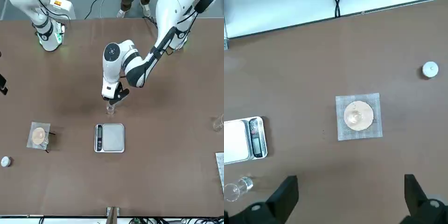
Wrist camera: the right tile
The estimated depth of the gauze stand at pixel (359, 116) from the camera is 0.51 m.
